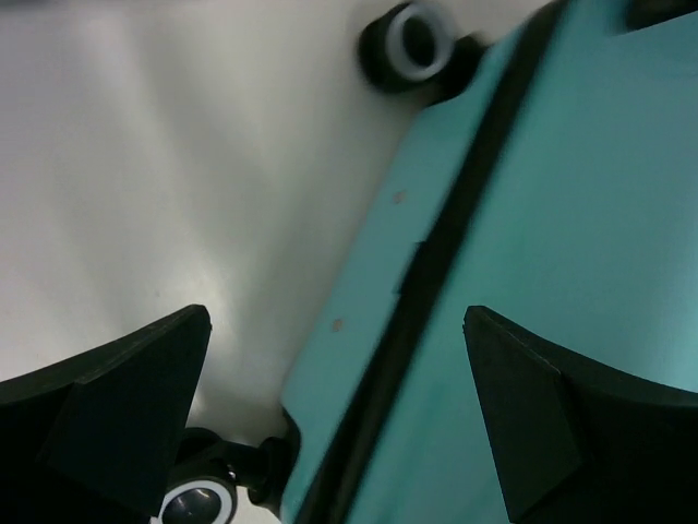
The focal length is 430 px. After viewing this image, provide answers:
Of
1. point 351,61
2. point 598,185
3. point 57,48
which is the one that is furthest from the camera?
point 351,61

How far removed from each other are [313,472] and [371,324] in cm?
8.6

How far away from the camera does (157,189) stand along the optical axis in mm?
265

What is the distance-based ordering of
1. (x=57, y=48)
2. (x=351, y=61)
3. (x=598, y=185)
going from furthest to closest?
(x=351, y=61)
(x=57, y=48)
(x=598, y=185)

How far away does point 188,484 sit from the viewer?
24.4 centimetres

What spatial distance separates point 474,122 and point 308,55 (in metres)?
0.13

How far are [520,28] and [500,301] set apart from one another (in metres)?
0.17

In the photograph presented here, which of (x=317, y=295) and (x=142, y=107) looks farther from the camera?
(x=317, y=295)

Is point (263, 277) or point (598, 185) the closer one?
point (598, 185)

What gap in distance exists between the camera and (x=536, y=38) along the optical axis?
227mm

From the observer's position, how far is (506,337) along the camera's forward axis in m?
0.11

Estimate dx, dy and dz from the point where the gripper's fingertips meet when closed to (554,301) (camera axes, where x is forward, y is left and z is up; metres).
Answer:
(0.027, -0.090, 0.002)

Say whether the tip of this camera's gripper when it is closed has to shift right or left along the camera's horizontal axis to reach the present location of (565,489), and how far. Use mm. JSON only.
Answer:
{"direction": "right", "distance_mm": 47}

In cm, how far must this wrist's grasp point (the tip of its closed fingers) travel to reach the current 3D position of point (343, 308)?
14.4

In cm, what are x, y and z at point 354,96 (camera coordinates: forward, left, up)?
(31.8, -0.2, 12.8)

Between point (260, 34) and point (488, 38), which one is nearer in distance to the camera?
point (260, 34)

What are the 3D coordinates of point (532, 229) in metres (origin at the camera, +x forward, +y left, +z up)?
(0.192, -0.082, 0.017)

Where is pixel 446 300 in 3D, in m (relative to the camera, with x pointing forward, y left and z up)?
(0.207, -0.046, -0.016)

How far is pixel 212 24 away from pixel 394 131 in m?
0.15

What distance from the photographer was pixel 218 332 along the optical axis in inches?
11.47

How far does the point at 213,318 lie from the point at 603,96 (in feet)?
0.84

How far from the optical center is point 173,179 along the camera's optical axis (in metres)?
0.27

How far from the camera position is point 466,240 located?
0.693 feet

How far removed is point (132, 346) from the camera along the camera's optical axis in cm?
10.2

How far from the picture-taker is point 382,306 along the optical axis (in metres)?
0.25

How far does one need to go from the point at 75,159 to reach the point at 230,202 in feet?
0.30

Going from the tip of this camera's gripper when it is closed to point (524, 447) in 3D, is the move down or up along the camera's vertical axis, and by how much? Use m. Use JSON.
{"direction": "down", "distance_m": 0.026}
